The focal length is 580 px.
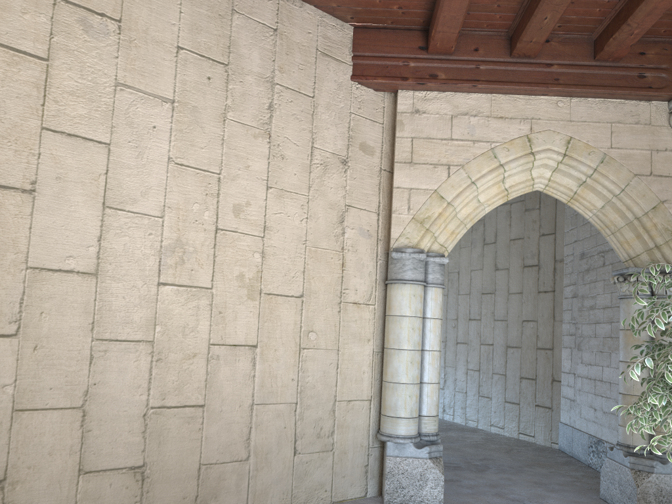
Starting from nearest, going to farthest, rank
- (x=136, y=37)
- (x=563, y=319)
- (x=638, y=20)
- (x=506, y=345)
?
1. (x=136, y=37)
2. (x=638, y=20)
3. (x=563, y=319)
4. (x=506, y=345)

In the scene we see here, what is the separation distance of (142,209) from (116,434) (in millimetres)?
1187

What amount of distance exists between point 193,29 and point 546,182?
2673 millimetres

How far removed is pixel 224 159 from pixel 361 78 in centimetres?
129

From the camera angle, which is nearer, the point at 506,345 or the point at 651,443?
the point at 651,443

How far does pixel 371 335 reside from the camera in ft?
13.7

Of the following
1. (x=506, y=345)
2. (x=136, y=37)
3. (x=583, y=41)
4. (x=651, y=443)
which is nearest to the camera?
(x=651, y=443)

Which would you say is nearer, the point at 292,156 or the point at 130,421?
the point at 130,421

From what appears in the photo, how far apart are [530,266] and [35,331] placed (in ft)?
18.9

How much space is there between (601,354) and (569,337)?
820mm

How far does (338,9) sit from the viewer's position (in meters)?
3.95

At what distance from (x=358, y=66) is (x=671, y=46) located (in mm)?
2207

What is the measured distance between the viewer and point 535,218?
7.06m

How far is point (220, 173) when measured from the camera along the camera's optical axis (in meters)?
3.44

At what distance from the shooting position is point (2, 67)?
272cm

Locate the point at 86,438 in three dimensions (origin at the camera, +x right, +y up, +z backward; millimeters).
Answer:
(-1245, -798, -2905)

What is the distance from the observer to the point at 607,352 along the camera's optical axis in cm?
537

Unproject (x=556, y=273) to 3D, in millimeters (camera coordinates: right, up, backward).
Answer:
(2539, 66, -6703)

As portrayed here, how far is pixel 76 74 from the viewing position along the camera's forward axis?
2.93m

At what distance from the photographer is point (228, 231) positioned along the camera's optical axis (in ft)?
11.3

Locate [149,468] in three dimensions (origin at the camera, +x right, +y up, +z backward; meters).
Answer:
(-1.00, -1.01, -3.10)

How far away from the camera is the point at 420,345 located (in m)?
4.10

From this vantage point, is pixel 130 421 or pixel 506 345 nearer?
pixel 130 421
